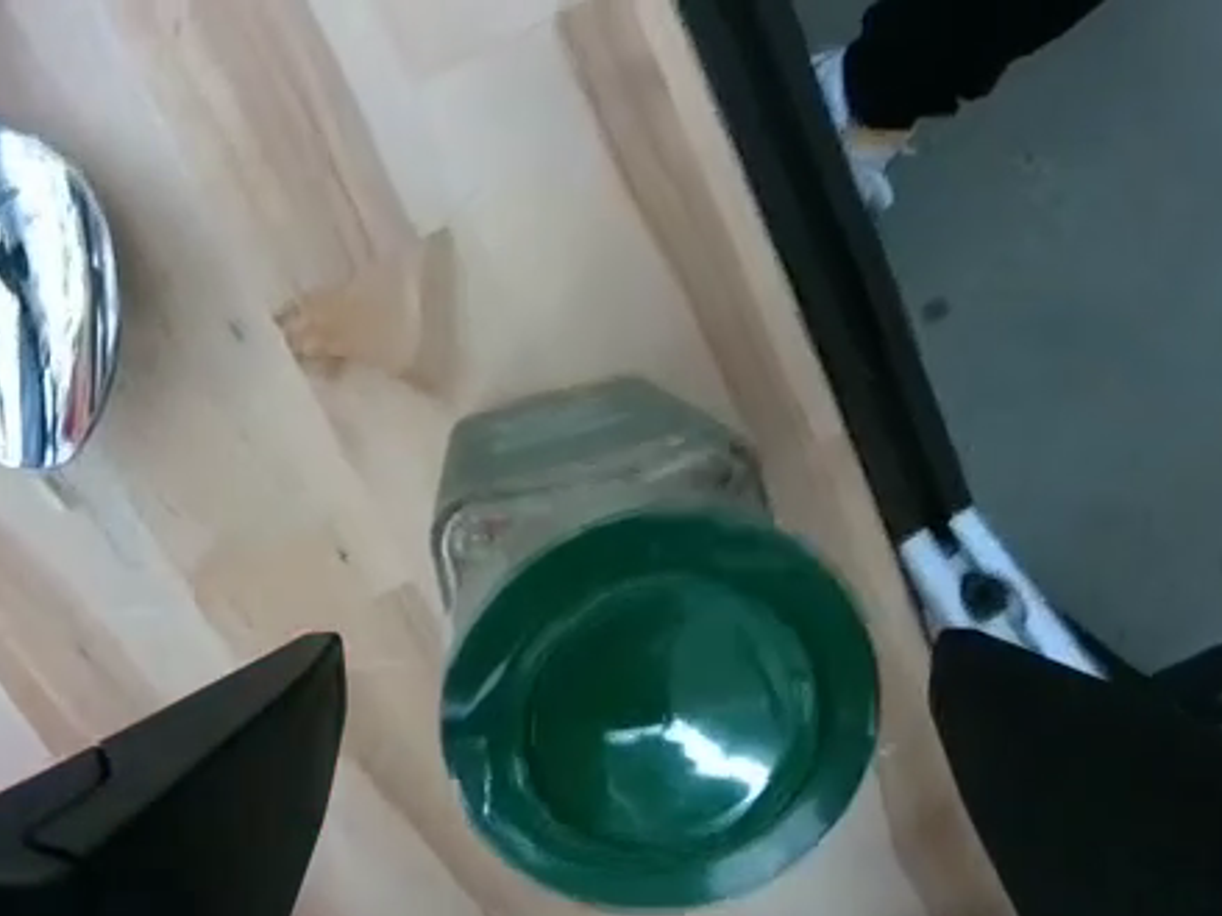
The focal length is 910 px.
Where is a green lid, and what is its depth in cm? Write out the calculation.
Location: (658, 697)
Endpoints: (443, 709), (875, 709)
Apparent size = 875 - 443 = 432 px
Physical size ~ 4.2 cm
Distance = focal length * physical size / apparent size = 910 * 4.2 / 432 = 8.8 cm
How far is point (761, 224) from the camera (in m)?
0.180
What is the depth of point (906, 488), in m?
0.195
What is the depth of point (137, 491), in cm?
18.4
